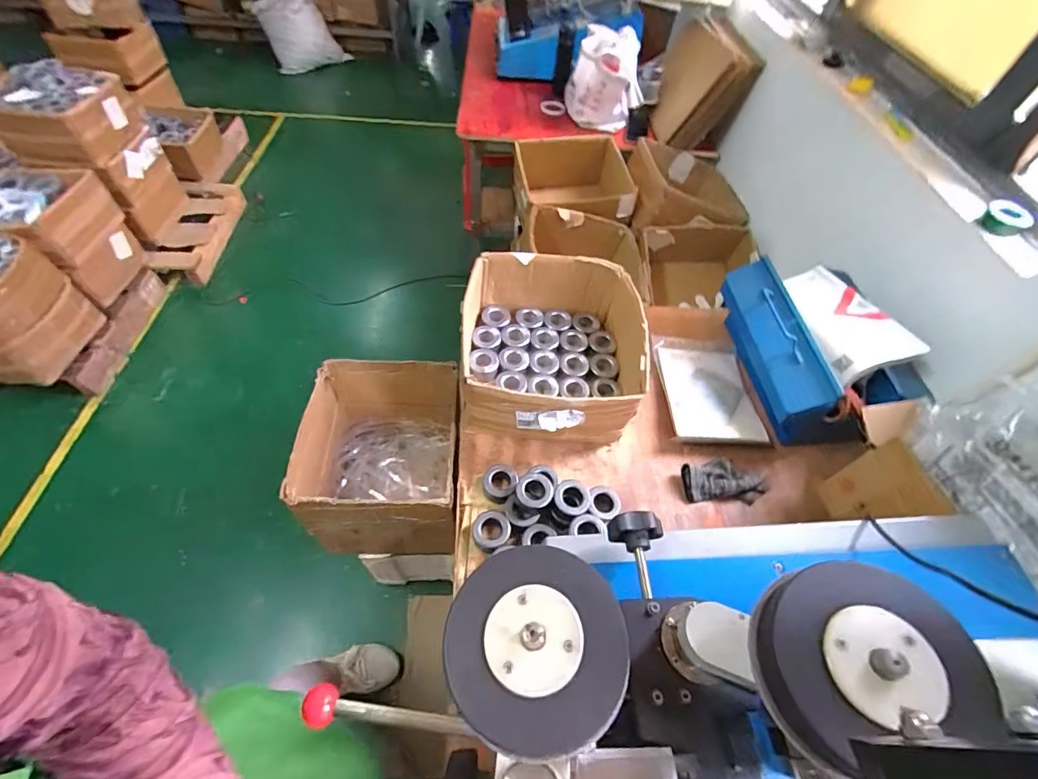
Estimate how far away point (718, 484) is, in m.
0.821
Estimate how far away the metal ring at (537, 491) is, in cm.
74.9
